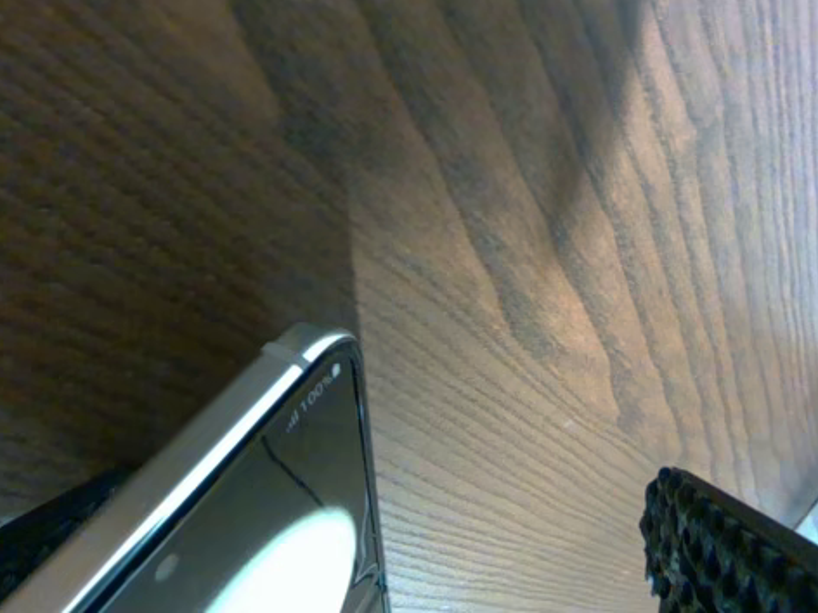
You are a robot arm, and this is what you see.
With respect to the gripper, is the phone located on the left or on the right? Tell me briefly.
From what I can see, left.

